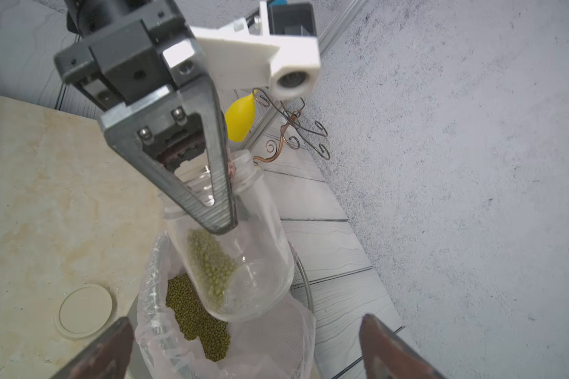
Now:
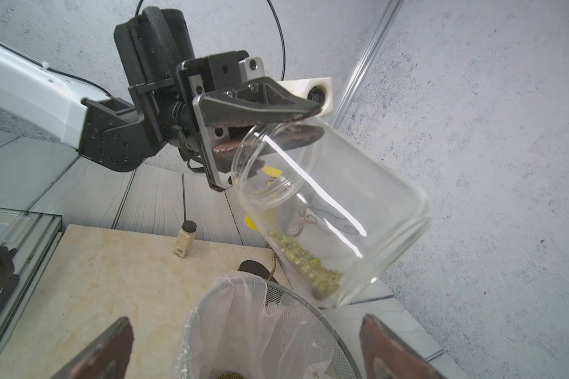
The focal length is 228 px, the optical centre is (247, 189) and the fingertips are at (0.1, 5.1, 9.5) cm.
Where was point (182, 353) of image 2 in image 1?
[150, 276]
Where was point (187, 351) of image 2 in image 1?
[156, 275]
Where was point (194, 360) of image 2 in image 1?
[163, 281]
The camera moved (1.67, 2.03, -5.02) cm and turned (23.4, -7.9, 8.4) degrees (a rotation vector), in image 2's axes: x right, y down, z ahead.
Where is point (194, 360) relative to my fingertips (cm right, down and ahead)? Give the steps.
Match in image 1: (163, 281)
Lens distortion: small
Without the rotation = (163, 281) rotated by (-23.4, 7.9, -8.4) degrees = (203, 426)
Disparity in y = 426 - 360 = 66 px
Pixels from centre = 426 - 189 = 237 px
Depth = (focal length * move down - pixels from centre * move ahead) / disparity = (228 * 2.03 - 237 * (-5.02)) / 66 = (462.84 - (-1189.74)) / 66 = 1652.58 / 66 = 25.0 cm
Right of the camera ~ -5.8 cm
Down from the camera ~ 17.4 cm
Offset = (right, down, depth) - fingertips = (-5.8, 17.4, 25.0) - (0.1, 5.1, 9.5) = (-5.9, 12.3, 15.5) cm
Between the fingers? no
